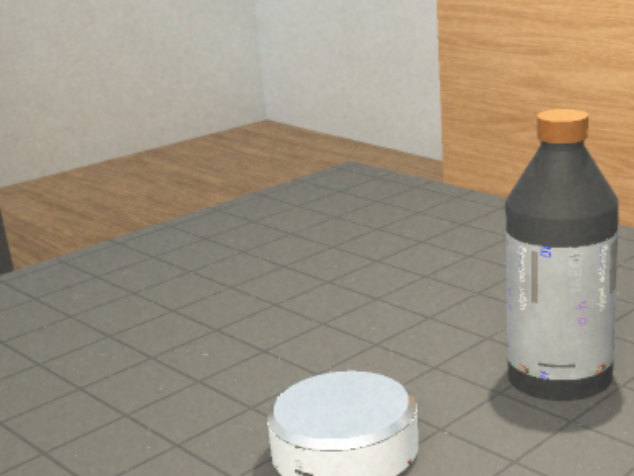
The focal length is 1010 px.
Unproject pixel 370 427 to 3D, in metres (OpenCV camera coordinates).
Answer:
(0.029, 0.103, 0.546)

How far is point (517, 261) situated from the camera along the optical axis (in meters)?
0.606

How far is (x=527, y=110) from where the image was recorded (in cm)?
115.8

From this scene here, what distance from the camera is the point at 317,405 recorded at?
0.576 m

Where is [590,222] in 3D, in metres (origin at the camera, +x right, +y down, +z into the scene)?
(0.159, -0.009, 0.579)

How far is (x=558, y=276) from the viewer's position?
591 mm

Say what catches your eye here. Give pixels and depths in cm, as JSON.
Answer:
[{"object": "can", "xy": [343, 432], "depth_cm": 54.5}, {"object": "bottle", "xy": [561, 266], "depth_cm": 58.8}]

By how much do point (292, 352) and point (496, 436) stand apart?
7.15 inches

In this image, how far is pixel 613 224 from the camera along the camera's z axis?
1.941ft

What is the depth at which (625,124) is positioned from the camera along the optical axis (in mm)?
1063

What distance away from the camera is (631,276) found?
790 mm

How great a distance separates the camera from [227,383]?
684 mm
